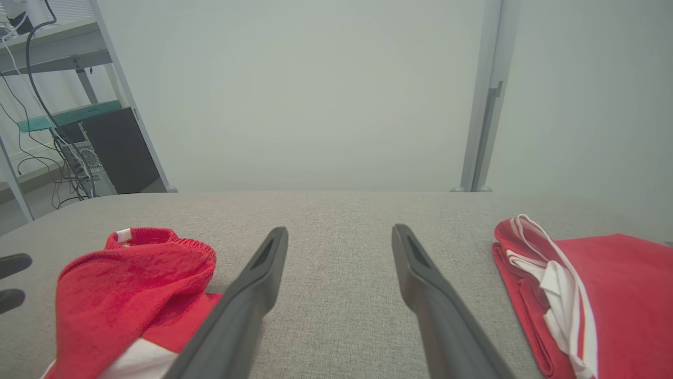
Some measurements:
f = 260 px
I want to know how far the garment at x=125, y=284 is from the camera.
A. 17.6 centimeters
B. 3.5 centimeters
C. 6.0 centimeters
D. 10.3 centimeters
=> A
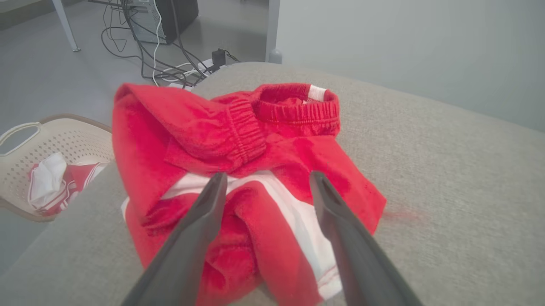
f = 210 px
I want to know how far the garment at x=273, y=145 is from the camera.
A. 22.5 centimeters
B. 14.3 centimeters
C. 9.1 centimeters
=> B
